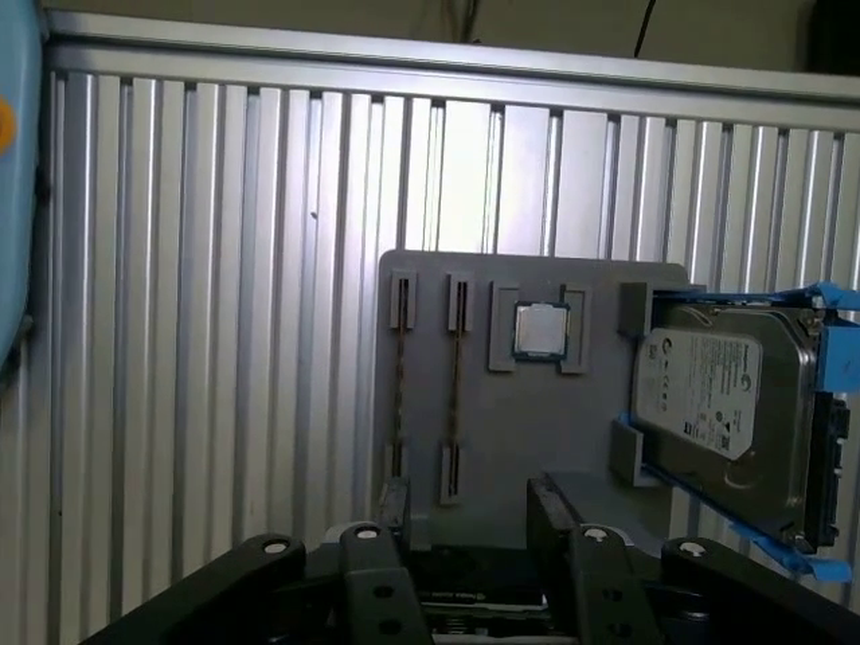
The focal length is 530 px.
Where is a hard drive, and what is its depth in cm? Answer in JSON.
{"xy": [724, 403], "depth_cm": 25.7}
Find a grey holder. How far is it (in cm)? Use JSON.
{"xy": [579, 415], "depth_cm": 35.4}
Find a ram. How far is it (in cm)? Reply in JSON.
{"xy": [453, 391], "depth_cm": 34.6}
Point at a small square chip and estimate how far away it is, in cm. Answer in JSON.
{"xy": [542, 331], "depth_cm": 33.8}
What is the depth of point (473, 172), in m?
0.348
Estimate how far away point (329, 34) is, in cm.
33.9
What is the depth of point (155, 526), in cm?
35.3
